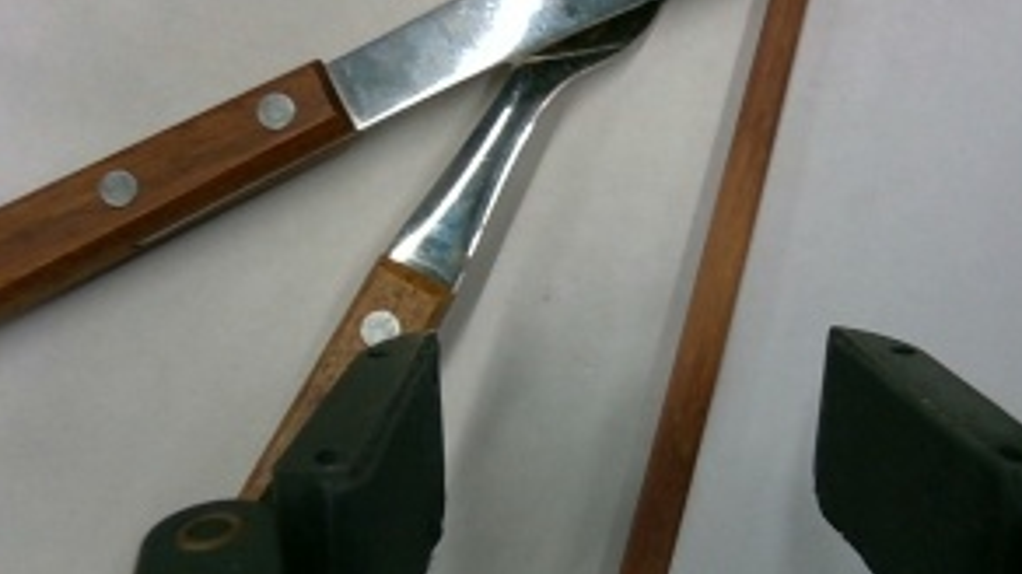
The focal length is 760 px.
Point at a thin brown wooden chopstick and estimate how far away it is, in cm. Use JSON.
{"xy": [638, 568], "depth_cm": 12.6}
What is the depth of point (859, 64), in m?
0.137
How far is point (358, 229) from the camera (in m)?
0.131
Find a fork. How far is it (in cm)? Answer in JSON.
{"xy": [407, 288], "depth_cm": 11.8}
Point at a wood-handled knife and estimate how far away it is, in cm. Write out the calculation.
Location: (33, 250)
Opposite edges: (281, 79), (317, 155)
Size in the image = sqrt((317 - 281)^2 + (155 - 79)^2) = 84 px
Actual size: about 1.3 cm
Distance from the camera = focal length * actual size / size in the image = 760 * 1.3 / 84 = 11.8 cm
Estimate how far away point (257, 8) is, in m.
0.132
